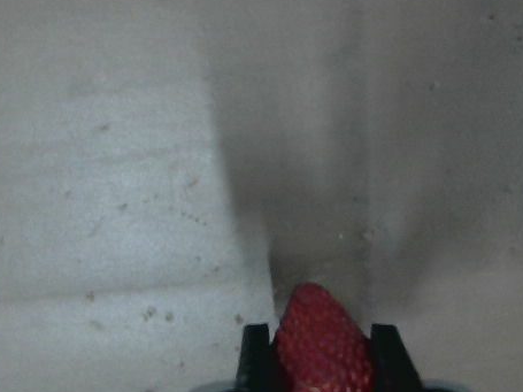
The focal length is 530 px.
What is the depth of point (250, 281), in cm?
16.7
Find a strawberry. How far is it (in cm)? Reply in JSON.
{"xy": [320, 347], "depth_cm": 14.0}
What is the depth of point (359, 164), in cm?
15.7
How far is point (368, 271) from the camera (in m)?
0.167
